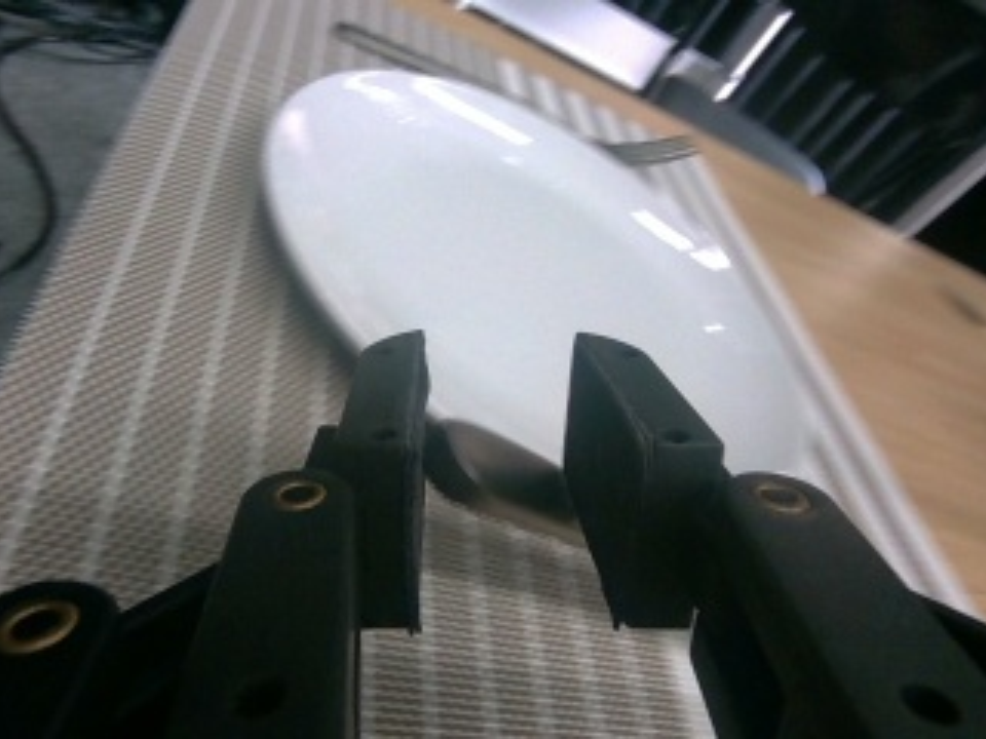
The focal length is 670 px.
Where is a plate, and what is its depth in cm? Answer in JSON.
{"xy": [472, 232], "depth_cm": 23.9}
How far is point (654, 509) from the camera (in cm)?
7.5
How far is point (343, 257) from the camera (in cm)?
19.0
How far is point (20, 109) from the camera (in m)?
1.036
